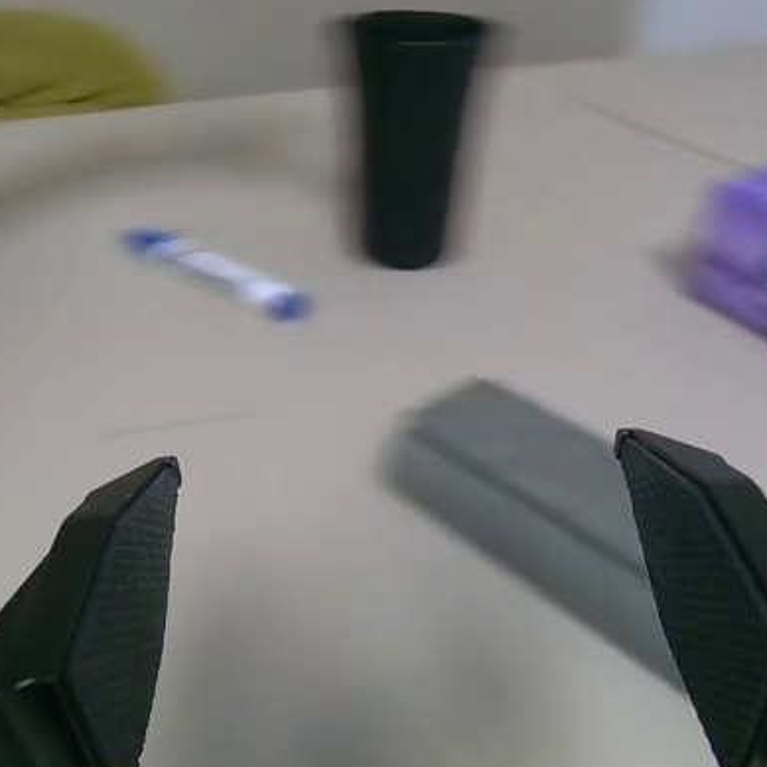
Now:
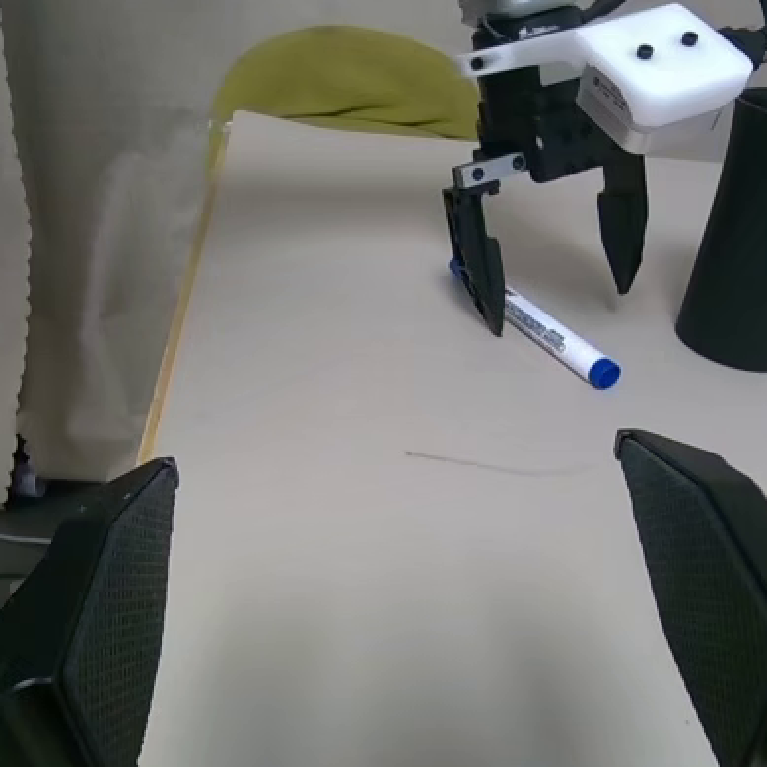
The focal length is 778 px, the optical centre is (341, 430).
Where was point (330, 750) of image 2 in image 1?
hidden
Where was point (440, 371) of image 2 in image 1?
[137, 341]
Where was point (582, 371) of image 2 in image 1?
[268, 306]
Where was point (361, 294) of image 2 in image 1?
[46, 287]
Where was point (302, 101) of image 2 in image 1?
out of view
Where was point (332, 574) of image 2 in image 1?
hidden
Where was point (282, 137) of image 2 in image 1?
out of view
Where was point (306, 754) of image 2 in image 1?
hidden
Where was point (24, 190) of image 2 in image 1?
out of view
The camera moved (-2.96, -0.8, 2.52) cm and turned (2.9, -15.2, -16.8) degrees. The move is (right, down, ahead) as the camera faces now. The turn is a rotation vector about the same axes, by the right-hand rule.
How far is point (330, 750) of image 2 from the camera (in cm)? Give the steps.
Match in image 1: hidden, so can't triangulate
Estimated depth ≈ 19.7 cm
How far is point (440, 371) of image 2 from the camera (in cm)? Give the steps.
Match in image 1: (137, 341)
Lens distortion: small
Corrected for the turn = (137, 341) rotated by (-2.9, 15.2, 16.8) degrees = (373, 359)
Disparity in x = 373 − 440 = -67 px
Pixels from centre = 373 − 341 = 32 px
Depth = (focal length × move right − pixels from centre × move ahead) ÷ disparity = (778 × (-2.96) − 32 × 2.52) ÷ (-67) = (-2302.88 − 80.64) ÷ (-67) = -2383.52 ÷ (-67) = 35.6 cm
